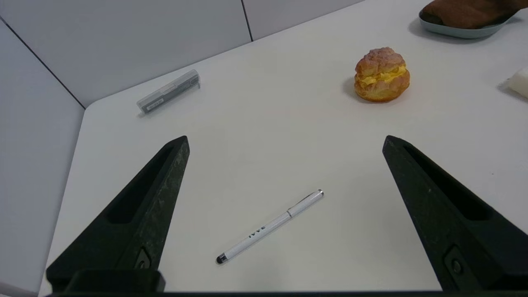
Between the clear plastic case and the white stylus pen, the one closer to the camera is the white stylus pen.
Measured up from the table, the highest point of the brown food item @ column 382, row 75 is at 0.056 m.
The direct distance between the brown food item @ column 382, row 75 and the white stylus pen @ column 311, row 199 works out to 0.204 m.
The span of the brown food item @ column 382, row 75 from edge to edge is 0.071 m.
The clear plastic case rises 0.033 m from the table.
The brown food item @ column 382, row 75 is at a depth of 0.367 m.
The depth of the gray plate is 0.418 m.
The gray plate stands 0.021 m high.
